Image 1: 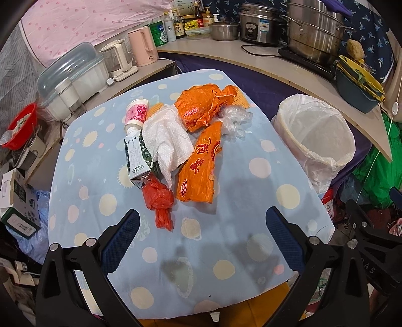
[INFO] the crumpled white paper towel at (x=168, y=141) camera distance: 0.246 meters
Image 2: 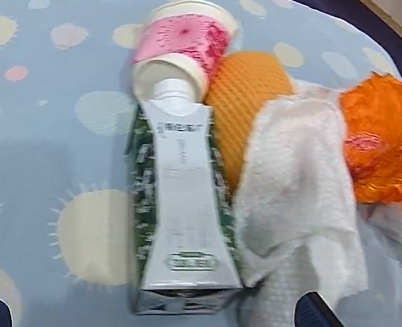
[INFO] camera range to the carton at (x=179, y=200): 0.173 meters
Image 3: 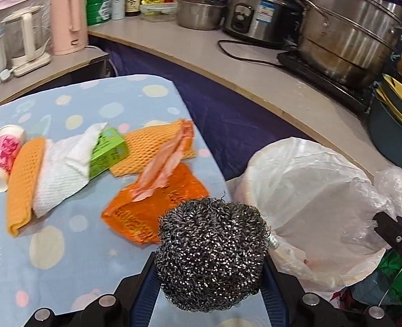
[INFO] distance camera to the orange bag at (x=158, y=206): 0.264 meters
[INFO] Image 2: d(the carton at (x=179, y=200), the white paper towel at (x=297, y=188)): 0.057 meters
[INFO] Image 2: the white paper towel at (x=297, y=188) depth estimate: 0.170 meters
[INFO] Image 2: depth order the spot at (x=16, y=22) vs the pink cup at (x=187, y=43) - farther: the spot at (x=16, y=22)
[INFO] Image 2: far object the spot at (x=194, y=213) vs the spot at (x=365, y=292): the spot at (x=365, y=292)
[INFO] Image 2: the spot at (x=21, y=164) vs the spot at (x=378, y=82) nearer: the spot at (x=21, y=164)
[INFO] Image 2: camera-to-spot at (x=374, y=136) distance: 0.248 meters
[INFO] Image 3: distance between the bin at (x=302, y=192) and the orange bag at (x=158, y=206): 0.298 meters
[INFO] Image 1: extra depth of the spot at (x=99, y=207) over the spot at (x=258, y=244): 0.054 meters
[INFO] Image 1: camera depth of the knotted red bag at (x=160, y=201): 0.237 meters
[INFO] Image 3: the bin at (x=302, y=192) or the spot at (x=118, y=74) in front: the bin at (x=302, y=192)
